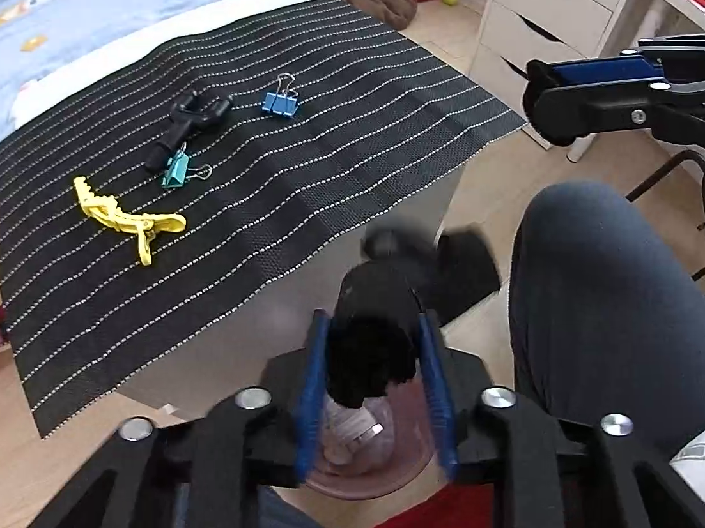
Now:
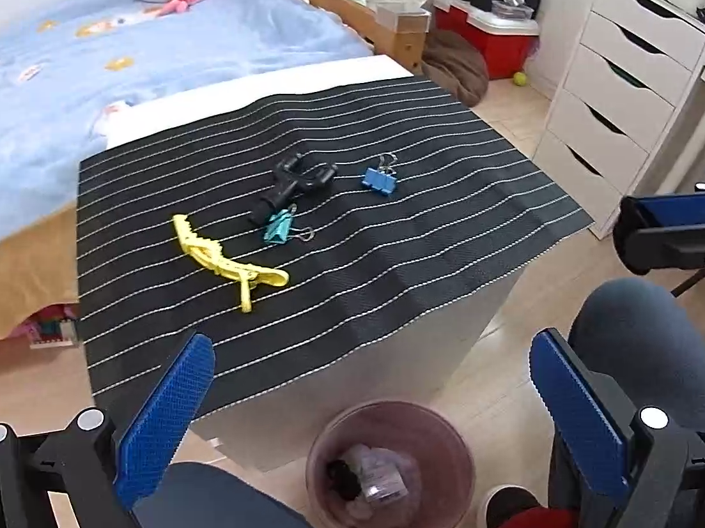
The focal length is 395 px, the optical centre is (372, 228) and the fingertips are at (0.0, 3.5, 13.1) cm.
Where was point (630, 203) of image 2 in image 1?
[541, 74]
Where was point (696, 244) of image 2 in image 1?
[619, 99]
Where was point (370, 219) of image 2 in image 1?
[271, 145]
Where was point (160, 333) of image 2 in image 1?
[71, 304]
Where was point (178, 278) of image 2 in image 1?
[83, 243]
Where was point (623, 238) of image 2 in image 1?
[532, 102]
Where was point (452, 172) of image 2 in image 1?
[360, 86]
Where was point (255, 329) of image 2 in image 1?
[158, 282]
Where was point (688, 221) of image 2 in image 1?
[609, 80]
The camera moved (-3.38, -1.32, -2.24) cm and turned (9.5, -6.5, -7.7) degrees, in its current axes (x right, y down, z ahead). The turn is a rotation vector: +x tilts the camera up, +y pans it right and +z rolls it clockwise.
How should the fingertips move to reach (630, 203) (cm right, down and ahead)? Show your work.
In image 1: (541, 74)
Lens distortion: too large to triangulate
Estimated depth ≈ 15.3 cm
Right of the camera ≈ 11.9 cm
Down from the camera ≈ -1.1 cm
From the fingertips = (right, down, depth) − fingertips = (11.9, -1.1, 15.3) − (0.0, 3.5, 13.1) = (11.9, -4.6, 2.2) cm
Is that point where the fingertips would close? no
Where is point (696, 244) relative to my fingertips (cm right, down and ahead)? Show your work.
In image 1: (619, 99)
Lens distortion: too large to triangulate
Estimated depth ≈ 12.0 cm
Right of the camera ≈ 13.2 cm
Down from the camera ≈ 0.6 cm
From the fingertips = (right, down, depth) − fingertips = (13.2, 0.6, 12.0) − (0.0, 3.5, 13.1) = (13.2, -2.9, -1.1) cm
Is that point where the fingertips would close? no
